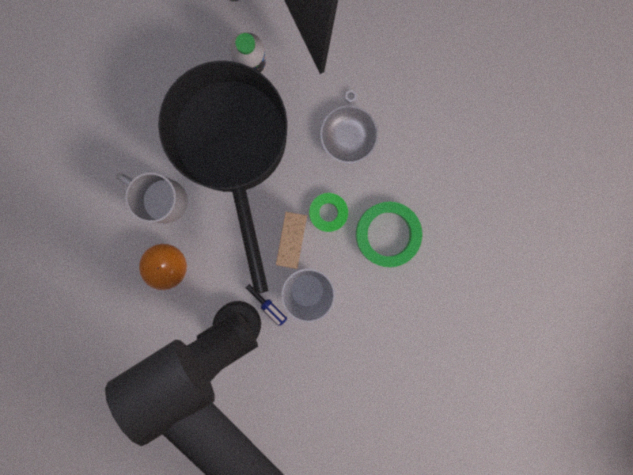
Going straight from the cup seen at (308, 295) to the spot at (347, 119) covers 31 cm.
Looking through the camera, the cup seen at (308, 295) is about 110 cm away.
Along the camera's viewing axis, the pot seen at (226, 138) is 109 cm out.
